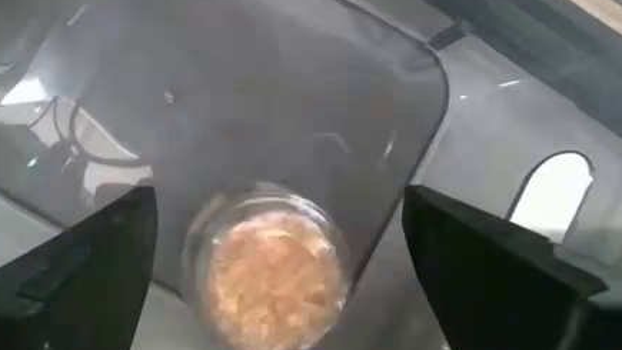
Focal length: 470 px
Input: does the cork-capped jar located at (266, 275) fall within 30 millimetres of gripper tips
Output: Yes.
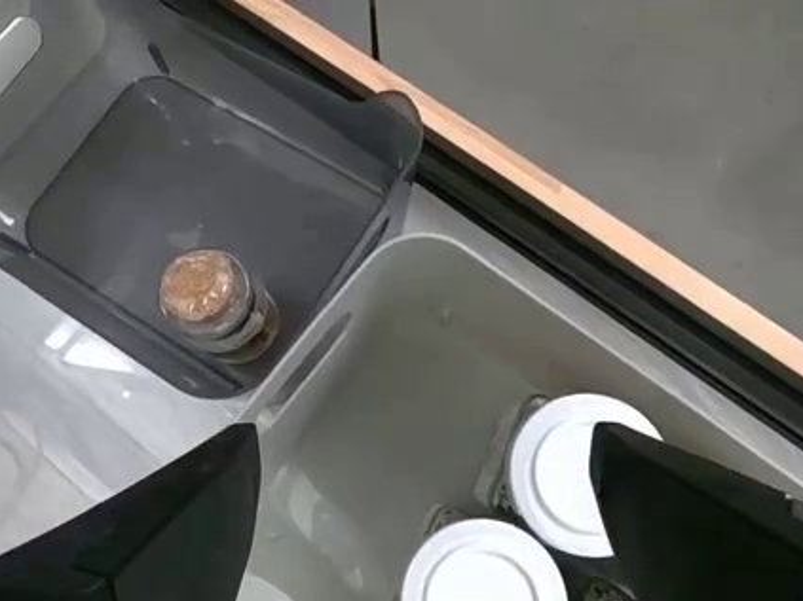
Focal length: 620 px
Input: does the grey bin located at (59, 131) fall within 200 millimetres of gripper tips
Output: No.
